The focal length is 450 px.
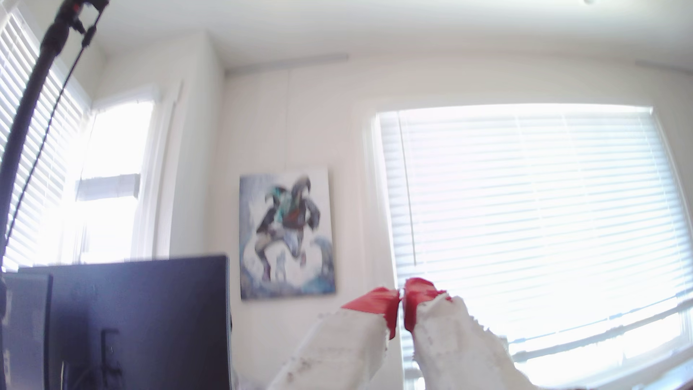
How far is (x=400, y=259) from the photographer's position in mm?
1723
